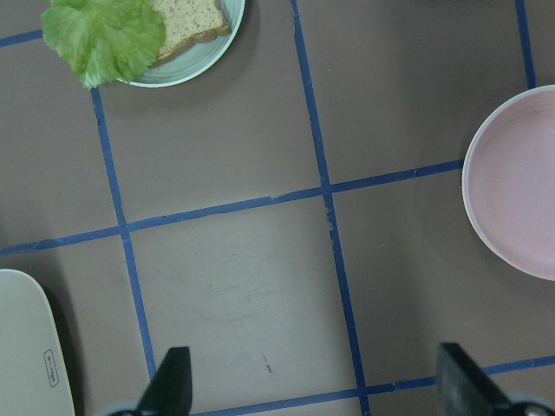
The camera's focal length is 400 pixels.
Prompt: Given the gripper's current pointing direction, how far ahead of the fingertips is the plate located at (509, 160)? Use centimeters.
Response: Roughly 29.1 centimeters ahead of the tips.

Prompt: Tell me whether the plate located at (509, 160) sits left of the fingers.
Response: no

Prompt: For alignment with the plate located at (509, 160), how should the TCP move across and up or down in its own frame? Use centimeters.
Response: Move the gripper 23.6 centimeters right and 7.9 centimeters up.

